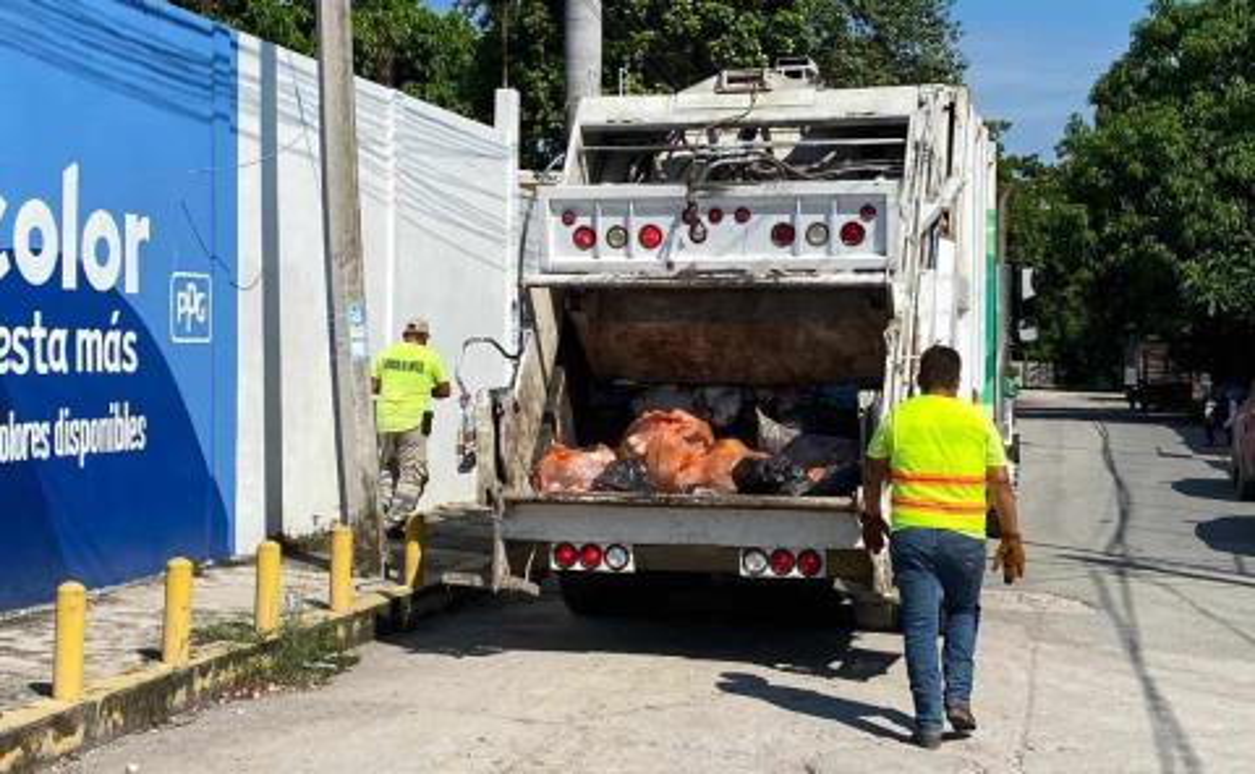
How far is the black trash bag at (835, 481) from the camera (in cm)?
867.2
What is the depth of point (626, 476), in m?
9.016
